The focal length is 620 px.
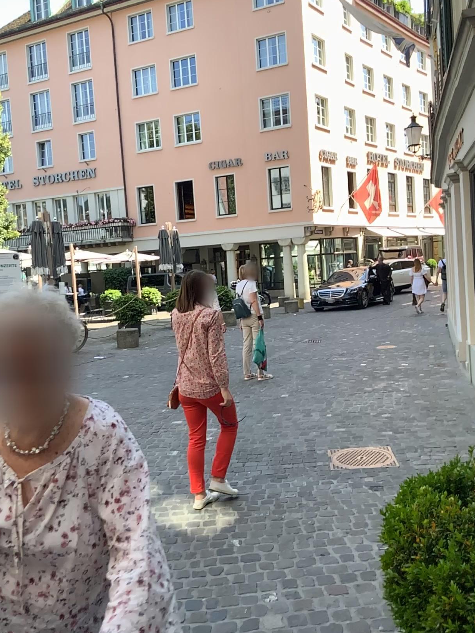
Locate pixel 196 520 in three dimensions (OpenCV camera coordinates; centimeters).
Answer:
(-26, 131, 405)

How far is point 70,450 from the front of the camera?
1.33m

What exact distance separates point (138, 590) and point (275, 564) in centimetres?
220

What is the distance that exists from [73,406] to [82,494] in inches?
7.4

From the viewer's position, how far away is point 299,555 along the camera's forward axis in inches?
134

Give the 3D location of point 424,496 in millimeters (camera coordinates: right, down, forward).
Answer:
(415, 400, 1395)

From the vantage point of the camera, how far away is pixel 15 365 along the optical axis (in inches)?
48.5

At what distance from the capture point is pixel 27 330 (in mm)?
1243

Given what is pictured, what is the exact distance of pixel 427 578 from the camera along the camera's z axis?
1.20 metres

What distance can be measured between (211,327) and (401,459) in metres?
1.80

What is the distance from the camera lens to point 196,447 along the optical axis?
4300mm

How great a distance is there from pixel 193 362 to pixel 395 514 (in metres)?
2.87

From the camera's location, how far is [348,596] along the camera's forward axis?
293cm

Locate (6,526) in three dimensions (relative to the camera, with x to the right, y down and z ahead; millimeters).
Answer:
(-488, 443, 1332)

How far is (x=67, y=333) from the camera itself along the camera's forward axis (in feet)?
4.37

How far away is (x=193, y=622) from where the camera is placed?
2864 mm
